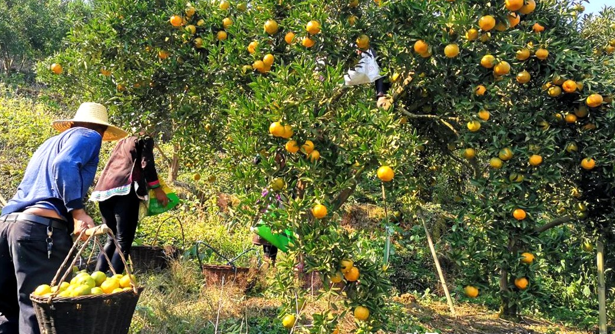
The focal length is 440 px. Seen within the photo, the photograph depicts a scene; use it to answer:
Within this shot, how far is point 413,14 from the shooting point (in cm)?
257

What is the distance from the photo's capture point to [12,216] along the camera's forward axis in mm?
2272

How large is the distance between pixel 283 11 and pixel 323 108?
78cm

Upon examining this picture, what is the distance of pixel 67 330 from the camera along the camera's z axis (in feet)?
6.31

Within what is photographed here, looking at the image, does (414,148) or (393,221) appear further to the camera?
(393,221)

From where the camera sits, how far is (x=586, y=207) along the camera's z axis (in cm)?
307

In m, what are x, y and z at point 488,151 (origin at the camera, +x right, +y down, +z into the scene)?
(1.12, -0.10, 2.76)

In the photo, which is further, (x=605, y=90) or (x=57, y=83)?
(x=57, y=83)

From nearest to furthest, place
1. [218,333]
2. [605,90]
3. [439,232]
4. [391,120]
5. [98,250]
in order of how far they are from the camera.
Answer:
1. [391,120]
2. [605,90]
3. [218,333]
4. [98,250]
5. [439,232]

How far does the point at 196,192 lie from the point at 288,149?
466 cm

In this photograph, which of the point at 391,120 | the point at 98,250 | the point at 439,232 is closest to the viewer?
the point at 391,120

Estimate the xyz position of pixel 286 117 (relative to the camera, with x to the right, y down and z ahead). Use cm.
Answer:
(-10, -24, 220)

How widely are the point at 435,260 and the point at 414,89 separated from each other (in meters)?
1.58

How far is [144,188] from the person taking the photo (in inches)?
143

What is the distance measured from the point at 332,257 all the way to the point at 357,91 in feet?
4.76

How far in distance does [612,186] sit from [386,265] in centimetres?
146

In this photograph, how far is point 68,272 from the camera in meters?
2.02

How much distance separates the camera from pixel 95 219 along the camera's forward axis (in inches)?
187

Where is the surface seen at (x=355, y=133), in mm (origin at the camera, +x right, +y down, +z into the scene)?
(249, -176, 2326)

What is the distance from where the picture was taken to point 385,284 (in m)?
2.38

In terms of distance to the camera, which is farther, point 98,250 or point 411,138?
point 98,250

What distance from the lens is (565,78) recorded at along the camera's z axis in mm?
2677

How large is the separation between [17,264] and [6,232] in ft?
0.62
